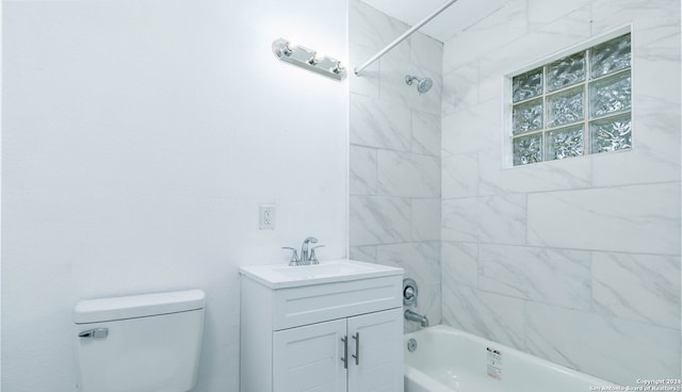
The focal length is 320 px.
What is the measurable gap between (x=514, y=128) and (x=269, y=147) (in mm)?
1506

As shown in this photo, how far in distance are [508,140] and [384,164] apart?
79 centimetres

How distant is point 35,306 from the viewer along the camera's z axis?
1.12m

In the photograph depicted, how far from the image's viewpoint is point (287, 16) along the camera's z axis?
170 cm

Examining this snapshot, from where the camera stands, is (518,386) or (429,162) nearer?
(518,386)

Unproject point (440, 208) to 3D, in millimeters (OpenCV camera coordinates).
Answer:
(718, 88, 2295)

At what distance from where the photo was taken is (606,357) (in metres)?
1.48

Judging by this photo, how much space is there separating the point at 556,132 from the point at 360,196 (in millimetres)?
1158

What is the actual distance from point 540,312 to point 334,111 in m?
1.59

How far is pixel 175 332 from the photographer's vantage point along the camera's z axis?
46.2 inches

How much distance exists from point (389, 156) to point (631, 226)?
122 centimetres

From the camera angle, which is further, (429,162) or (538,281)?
(429,162)

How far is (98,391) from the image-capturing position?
106cm

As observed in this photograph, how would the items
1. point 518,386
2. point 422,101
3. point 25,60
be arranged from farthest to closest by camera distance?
point 422,101
point 518,386
point 25,60

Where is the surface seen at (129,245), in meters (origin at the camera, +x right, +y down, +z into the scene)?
(-0.84, 0.20, 1.27)

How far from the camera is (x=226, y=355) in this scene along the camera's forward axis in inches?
58.1

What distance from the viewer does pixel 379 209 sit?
1985 mm

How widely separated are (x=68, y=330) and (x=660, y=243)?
2.35 meters

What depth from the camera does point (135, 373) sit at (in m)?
1.11

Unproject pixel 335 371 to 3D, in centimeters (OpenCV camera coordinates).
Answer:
(-2, 70, 126)

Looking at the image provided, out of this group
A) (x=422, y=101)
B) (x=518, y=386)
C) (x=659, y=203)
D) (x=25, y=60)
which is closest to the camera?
(x=25, y=60)

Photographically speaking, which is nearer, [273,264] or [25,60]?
[25,60]

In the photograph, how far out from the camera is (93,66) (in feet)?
4.01
